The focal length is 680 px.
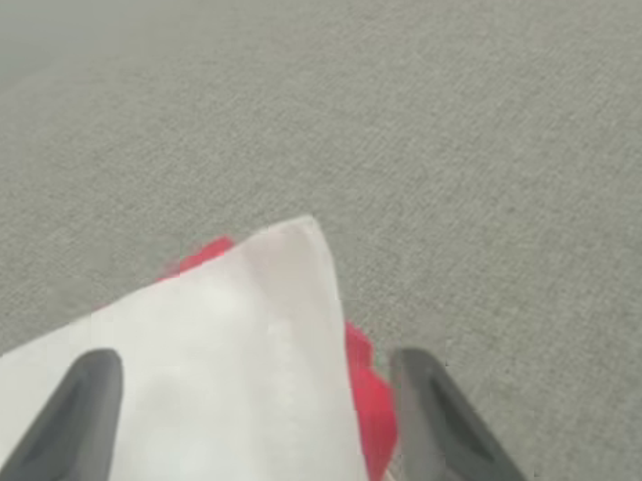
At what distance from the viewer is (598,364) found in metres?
0.214

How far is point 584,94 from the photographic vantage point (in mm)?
334

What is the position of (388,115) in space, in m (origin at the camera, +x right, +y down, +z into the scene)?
(0.029, -0.054, 0.307)

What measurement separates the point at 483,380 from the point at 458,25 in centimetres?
23.5

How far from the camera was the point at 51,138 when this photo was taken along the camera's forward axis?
0.276 m

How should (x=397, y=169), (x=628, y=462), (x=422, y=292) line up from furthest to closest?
(x=397, y=169) > (x=422, y=292) > (x=628, y=462)

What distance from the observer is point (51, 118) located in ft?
0.952

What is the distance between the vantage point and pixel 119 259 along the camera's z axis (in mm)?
222

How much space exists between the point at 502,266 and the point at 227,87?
0.152m

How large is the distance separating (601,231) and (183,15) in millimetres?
242

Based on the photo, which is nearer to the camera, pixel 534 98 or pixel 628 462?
pixel 628 462

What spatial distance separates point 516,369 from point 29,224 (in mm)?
170

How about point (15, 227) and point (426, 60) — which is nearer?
point (15, 227)

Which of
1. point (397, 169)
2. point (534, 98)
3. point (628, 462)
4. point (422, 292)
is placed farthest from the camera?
point (534, 98)

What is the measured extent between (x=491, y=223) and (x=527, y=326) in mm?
51

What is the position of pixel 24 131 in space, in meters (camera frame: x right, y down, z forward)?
(-0.124, -0.046, 0.280)

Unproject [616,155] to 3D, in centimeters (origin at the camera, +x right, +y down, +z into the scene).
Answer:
(12.4, -3.5, 30.1)

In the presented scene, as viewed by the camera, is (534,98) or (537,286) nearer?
(537,286)

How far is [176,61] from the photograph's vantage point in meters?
0.333

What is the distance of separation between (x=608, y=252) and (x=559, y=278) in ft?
0.090

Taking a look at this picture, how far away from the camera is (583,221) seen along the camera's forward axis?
10.45 inches

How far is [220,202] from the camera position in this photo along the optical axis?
0.820 feet

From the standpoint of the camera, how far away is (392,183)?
270 millimetres
